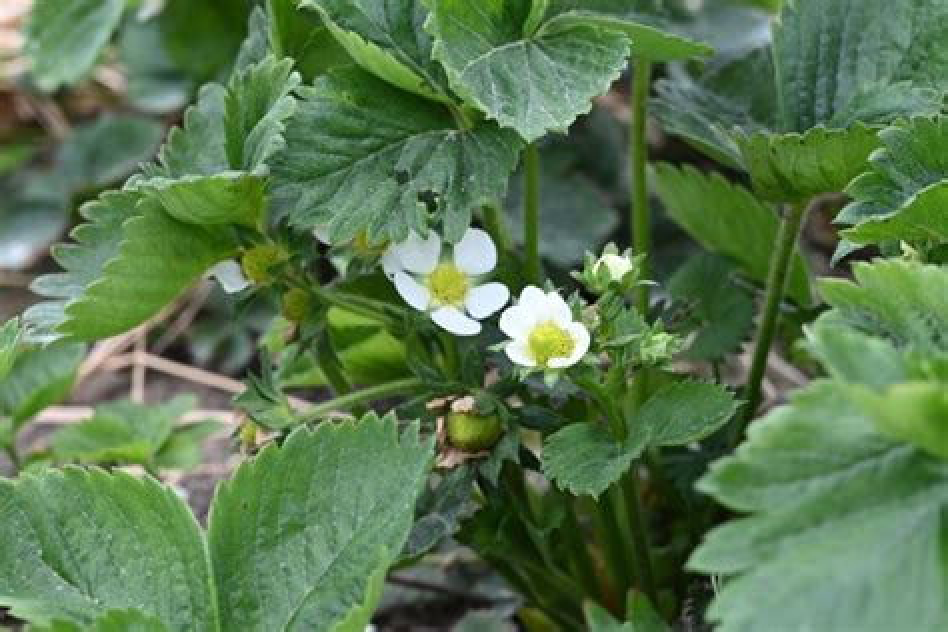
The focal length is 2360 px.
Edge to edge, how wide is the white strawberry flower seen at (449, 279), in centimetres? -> The width of the white strawberry flower seen at (449, 279) is 2.7 centimetres.
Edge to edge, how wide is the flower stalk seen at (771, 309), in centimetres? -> The width of the flower stalk seen at (771, 309) is 0.3 centimetres.
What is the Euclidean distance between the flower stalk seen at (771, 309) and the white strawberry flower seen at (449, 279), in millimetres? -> Taking depth into account, the flower stalk seen at (771, 309) and the white strawberry flower seen at (449, 279) are 81 millimetres apart.
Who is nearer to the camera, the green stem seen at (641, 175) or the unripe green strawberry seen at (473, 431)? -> Of the unripe green strawberry seen at (473, 431) and the green stem seen at (641, 175), the one nearer the lens is the unripe green strawberry.
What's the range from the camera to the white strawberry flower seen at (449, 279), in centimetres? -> The distance between the lens and the white strawberry flower seen at (449, 279) is 49.8 centimetres.
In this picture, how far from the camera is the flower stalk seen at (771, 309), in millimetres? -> The estimated depth of the flower stalk seen at (771, 309) from the camera is 535 millimetres.
